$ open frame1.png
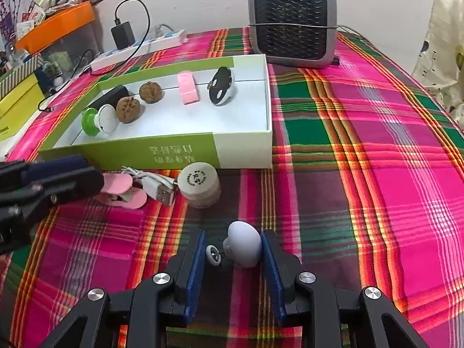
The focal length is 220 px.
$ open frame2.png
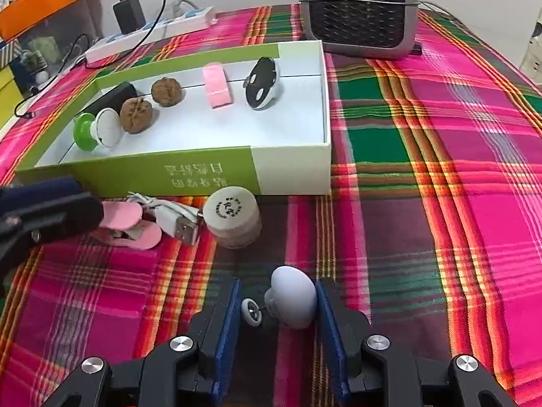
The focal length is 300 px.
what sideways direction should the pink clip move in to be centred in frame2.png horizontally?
Right
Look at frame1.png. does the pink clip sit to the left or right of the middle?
Left
